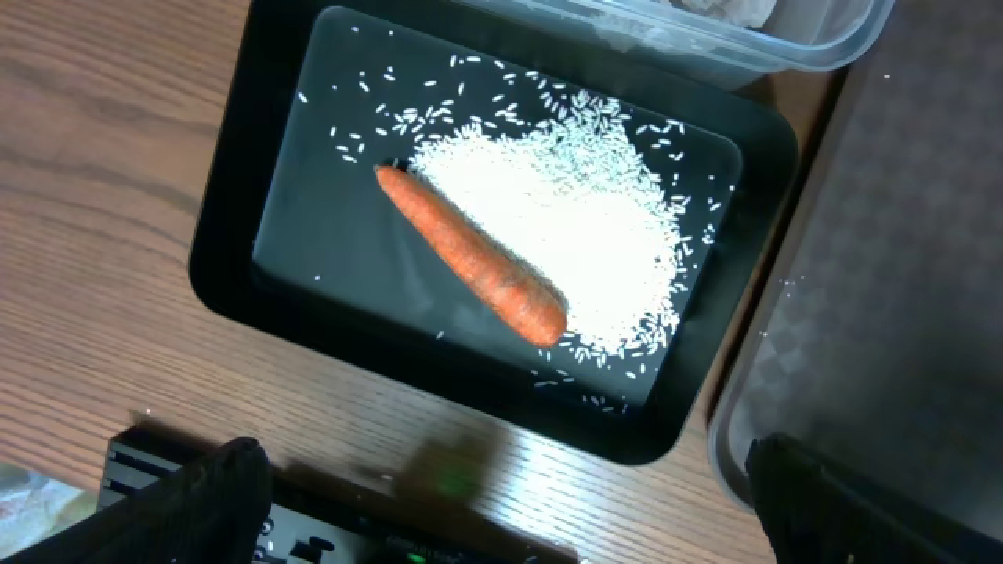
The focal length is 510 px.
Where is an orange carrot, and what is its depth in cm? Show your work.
Pixel: (472, 254)
Edges: (376, 176), (563, 332)
Size in pixels = sqrt((563 - 376)**2 + (332 - 176)**2) = 244 px
Real size ~ 13.3 cm
Depth = focal length * real size / size in pixels = 510 * 13.3 / 244 = 27.8 cm
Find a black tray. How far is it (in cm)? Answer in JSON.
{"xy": [232, 235], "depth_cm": 28.6}
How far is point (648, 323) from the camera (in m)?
0.286
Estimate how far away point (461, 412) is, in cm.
30.5
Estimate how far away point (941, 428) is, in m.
0.277
